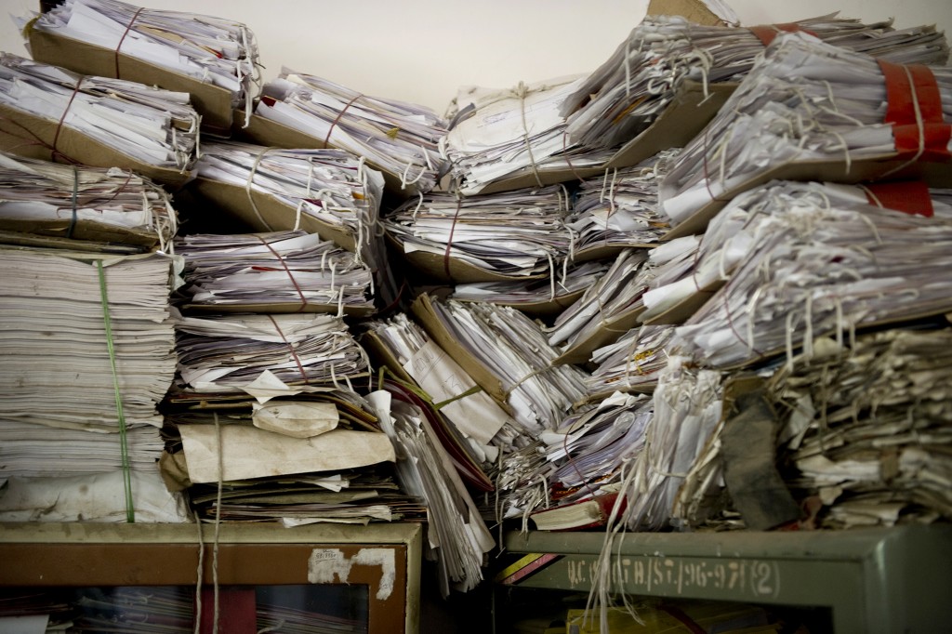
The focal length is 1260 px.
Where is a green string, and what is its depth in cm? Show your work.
Location: (119, 395)
Edge pixels: (100, 260), (132, 522)
Size in pixels = √((132 - 100)² + (522 - 260)²) = 264 px
Actual size ≈ 37.2 cm
Distance from the camera = focal length · actual size / size in pixels = 1260 · 37.2 / 264 = 177.5 cm
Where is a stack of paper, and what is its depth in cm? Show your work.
Location: (437, 492)
Edge pixels: (386, 391), (477, 584)
Size in pixels = √((477 - 386)² + (584 - 391)²) = 213 px
Actual size ≈ 32.7 cm
Distance from the camera = focal length · actual size / size in pixels = 1260 · 32.7 / 213 = 193.4 cm
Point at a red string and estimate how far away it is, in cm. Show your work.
Location: (64, 115)
Edge pixels: (49, 157), (80, 77)
Size in pixels = √((80 - 49)² + (157 - 77)²) = 86 px
Actual size ≈ 12.3 cm
Distance from the camera = focal length · actual size / size in pixels = 1260 · 12.3 / 86 = 180.2 cm
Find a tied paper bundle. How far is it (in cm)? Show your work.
Location: (747, 227)
Edge pixels: (644, 295), (921, 184)
Size in pixels = √((921 - 644)² + (295 - 184)²) = 298 px
Actual size ≈ 36.4 cm
Distance from the camera = focal length · actual size / size in pixels = 1260 · 36.4 / 298 = 153.9 cm
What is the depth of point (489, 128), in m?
2.02
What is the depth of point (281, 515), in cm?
180.9
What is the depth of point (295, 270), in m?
1.94
